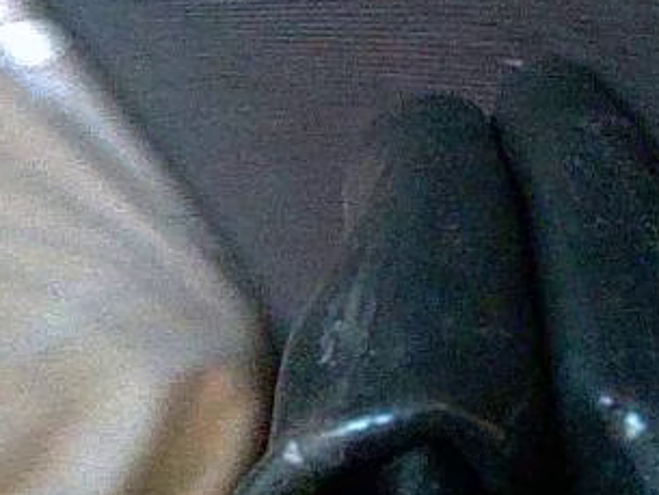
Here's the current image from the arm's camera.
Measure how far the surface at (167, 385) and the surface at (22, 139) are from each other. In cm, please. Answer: 8.9 cm
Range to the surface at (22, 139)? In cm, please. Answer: 28.1 cm
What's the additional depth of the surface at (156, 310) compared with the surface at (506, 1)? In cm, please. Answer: 18.4 cm
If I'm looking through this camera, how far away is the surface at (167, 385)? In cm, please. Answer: 27.1 cm
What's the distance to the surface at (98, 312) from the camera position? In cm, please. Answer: 27.0 cm
